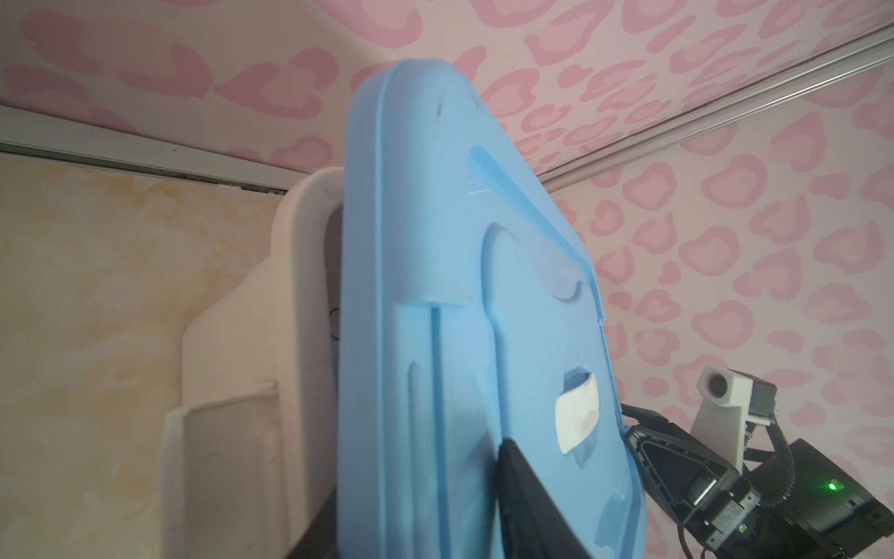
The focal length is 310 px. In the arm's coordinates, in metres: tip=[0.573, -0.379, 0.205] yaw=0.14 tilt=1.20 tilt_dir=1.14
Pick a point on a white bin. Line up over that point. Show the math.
White bin: pixel (249, 433)
Spot straight below the gripper: (432, 459)
Error right in the image: about -0.031 m
Error up in the image: about 0.007 m
Image right, in the arm's axes = (cos(yaw), sin(yaw)) = (cos(0.14), sin(0.14)) = (0.990, 0.140)
Image up, in the arm's axes = (-sin(yaw), cos(yaw)) = (-0.140, 0.990)
Move = error right * image right + error up * image up = -0.031 * (0.990, 0.140) + 0.007 * (-0.140, 0.990) = (-0.032, 0.003) m
New position = tip + move = (0.573, -0.379) + (-0.032, 0.003) = (0.541, -0.376) m
Length of the move = sqrt((-0.032)^2 + 0.003^2) = 0.032 m
Lined up before the move (within 0.02 m)? 0.032 >= 0.02, so no
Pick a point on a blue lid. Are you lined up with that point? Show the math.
Blue lid: pixel (519, 305)
Spot straight below the gripper: (432, 459)
Error right in the image: about 0.036 m
Error up in the image: about 0.053 m
Image right, in the arm's axes = (cos(yaw), sin(yaw)) = (cos(0.14), sin(0.14)) = (0.990, 0.140)
Image up, in the arm's axes = (-sin(yaw), cos(yaw)) = (-0.140, 0.990)
Move = error right * image right + error up * image up = 0.036 * (0.990, 0.140) + 0.053 * (-0.140, 0.990) = (0.028, 0.058) m
New position = tip + move = (0.573, -0.379) + (0.028, 0.058) = (0.601, -0.321) m
Length of the move = sqrt(0.028^2 + 0.058^2) = 0.064 m
Lined up (within 0.02 m)? 0.064 >= 0.02, so no
